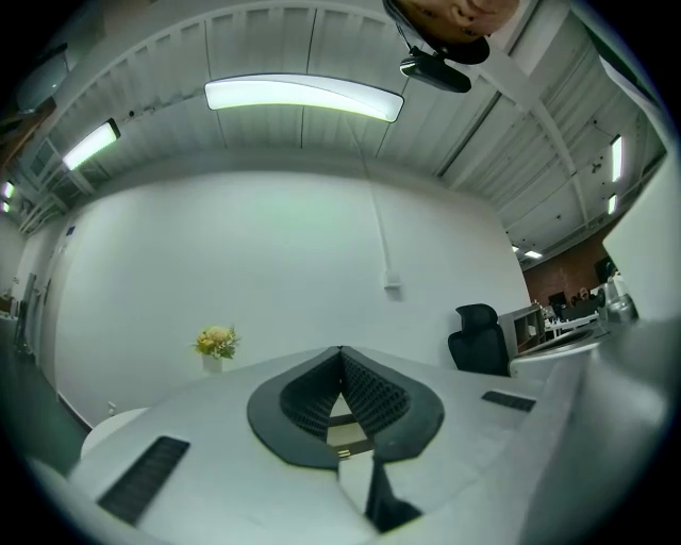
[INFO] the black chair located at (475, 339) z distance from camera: 70 centimetres
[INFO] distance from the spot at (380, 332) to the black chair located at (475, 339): 57 centimetres
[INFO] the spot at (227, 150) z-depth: 109 centimetres
